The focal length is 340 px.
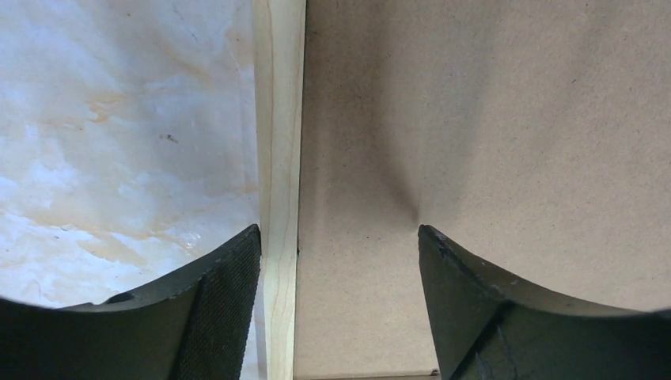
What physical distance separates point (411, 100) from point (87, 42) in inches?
4.39

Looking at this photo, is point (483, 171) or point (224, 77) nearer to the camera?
point (224, 77)

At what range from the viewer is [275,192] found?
146 millimetres

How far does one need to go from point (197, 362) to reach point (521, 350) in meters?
0.070

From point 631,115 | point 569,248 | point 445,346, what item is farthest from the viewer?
point 569,248

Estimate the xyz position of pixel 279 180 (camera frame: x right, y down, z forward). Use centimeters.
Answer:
(-2.6, -0.4, 14.3)

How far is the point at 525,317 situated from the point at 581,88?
108mm

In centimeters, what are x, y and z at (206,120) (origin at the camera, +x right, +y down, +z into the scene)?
(-5.1, -2.6, 12.7)

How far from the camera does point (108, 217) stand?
14.7 centimetres

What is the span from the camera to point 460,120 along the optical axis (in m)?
0.134

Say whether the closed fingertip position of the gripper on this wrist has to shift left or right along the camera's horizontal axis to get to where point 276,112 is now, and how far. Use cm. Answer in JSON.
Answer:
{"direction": "left", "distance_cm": 2.4}

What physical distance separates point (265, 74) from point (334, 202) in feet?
0.198

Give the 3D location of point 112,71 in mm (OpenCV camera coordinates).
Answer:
(-78, -40, 115)

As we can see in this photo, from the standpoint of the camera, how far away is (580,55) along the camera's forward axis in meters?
0.124

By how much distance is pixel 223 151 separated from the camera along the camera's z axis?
135 millimetres

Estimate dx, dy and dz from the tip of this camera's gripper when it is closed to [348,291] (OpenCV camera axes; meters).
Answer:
(0.004, 0.035, 0.032)

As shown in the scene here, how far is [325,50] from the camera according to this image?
0.116 meters

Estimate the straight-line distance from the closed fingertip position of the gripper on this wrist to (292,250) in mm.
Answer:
30

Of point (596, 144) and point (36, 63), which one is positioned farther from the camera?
point (596, 144)

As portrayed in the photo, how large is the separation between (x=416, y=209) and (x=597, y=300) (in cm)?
14.1

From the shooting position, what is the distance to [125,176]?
13.7 cm

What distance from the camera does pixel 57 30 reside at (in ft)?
0.352

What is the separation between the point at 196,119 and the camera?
12.7 cm

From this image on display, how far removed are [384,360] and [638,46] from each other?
0.670 ft

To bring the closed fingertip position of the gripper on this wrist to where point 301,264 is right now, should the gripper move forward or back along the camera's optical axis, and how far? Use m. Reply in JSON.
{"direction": "forward", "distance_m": 0.020}

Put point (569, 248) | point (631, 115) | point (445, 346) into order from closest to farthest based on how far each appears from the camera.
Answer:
point (445, 346) → point (631, 115) → point (569, 248)

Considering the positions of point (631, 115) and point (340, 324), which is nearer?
point (631, 115)
